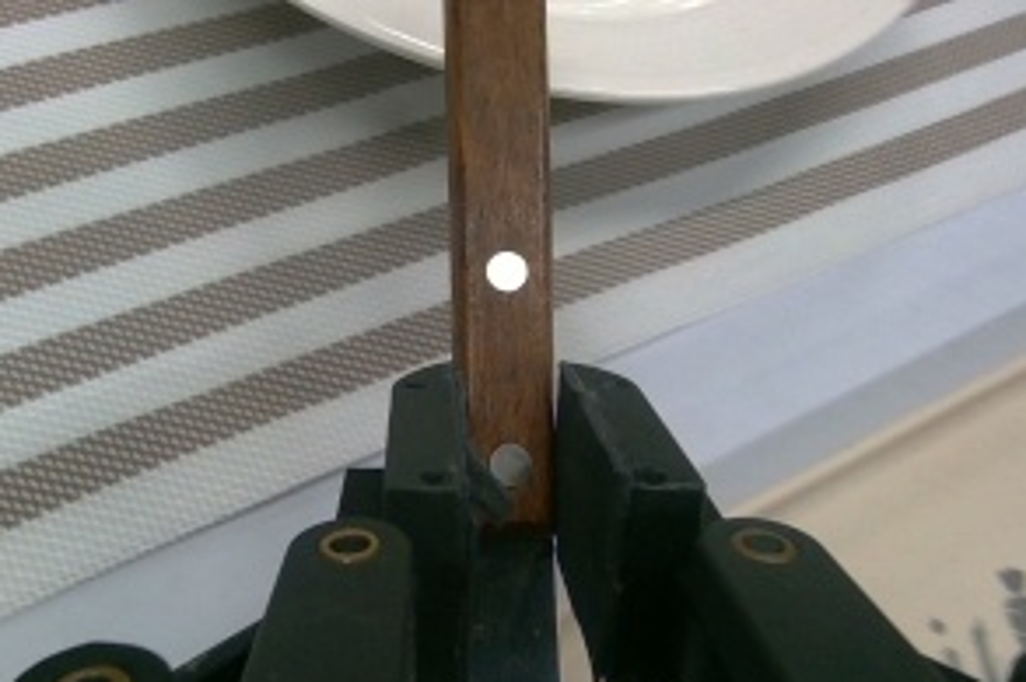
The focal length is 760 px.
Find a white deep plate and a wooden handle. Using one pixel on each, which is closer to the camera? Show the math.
White deep plate: pixel (639, 50), depth: about 16.2 cm
Wooden handle: pixel (505, 218), depth: about 9.8 cm
Depths: 9.8 < 16.2
Answer: wooden handle
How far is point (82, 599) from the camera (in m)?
0.138
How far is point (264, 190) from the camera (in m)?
0.169
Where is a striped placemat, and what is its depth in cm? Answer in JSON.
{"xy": [68, 215], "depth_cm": 16.1}
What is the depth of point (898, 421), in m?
0.172
